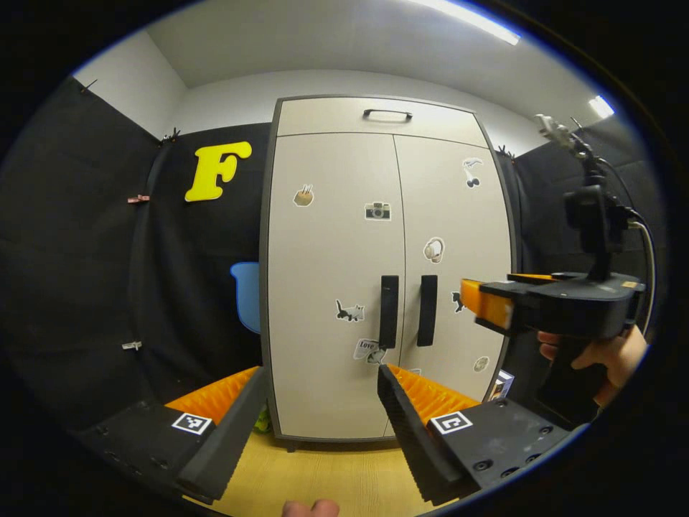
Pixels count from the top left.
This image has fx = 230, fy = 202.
[request] Tell me how far into the scene the shoe cabinet seen at (329, 373) sits, measured from the camera.
[reply] Measured from the camera, the shoe cabinet seen at (329, 373) is 40.9 cm away.
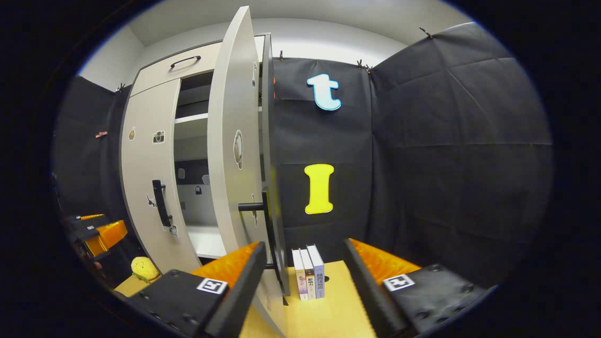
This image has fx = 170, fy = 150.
[request] Tell me how far into the scene point (282, 159) sits, measured from the camera.
[reply] Measured from the camera, point (282, 159) is 88.1 cm away.
